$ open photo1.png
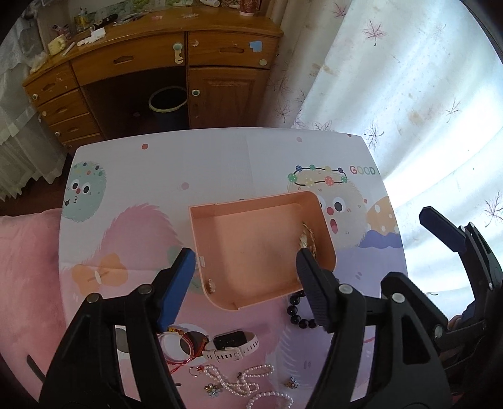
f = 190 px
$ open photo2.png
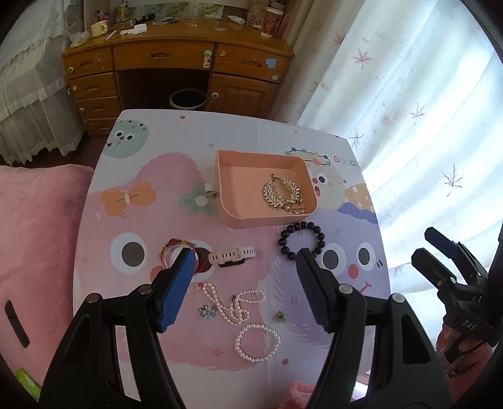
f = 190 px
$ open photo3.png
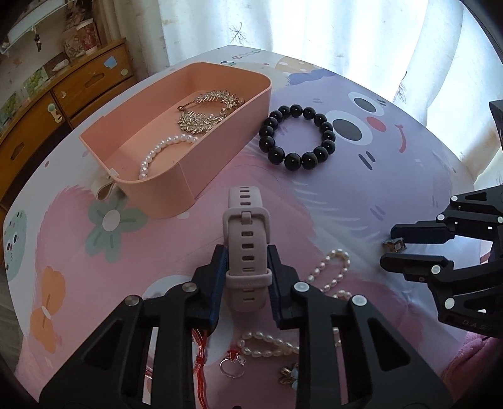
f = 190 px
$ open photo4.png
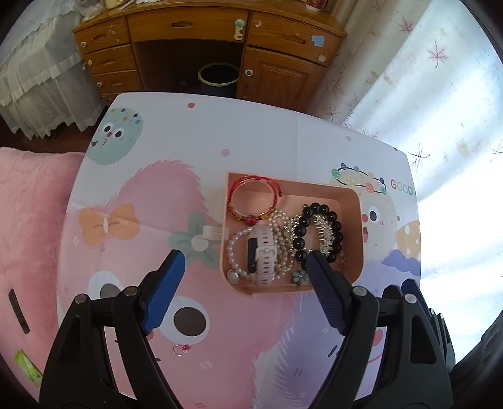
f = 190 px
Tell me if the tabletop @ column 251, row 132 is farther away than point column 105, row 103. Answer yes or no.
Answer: no
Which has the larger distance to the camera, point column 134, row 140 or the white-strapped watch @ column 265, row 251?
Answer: point column 134, row 140
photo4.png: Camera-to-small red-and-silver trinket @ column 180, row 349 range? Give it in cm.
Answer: approx. 18 centimeters
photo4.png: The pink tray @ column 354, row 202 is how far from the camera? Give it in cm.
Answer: approx. 23 centimeters
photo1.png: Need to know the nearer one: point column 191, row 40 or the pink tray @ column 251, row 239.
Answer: the pink tray @ column 251, row 239
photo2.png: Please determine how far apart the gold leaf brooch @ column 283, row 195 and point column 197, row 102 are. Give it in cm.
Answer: approx. 101 centimeters
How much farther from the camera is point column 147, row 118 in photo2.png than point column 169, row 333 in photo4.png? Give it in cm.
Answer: 21 centimeters
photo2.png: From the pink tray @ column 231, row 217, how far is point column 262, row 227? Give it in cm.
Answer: approx. 8 centimeters
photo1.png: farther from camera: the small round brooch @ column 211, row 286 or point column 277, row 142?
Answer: point column 277, row 142
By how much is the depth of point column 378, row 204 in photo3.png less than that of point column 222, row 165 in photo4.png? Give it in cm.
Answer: 12 centimeters
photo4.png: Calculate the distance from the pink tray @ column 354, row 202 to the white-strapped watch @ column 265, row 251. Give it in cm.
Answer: approx. 15 centimeters
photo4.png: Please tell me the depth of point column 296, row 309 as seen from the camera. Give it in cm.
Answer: approx. 22 centimeters
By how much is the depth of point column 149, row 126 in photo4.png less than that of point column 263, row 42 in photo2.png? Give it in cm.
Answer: 39 centimeters
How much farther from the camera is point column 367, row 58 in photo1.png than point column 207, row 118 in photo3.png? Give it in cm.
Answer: 10 centimeters
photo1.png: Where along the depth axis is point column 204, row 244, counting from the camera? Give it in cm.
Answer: approx. 26 centimeters
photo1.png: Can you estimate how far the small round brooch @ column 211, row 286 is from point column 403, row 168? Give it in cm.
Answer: approx. 42 centimeters
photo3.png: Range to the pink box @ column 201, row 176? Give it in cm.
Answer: approx. 14 centimeters
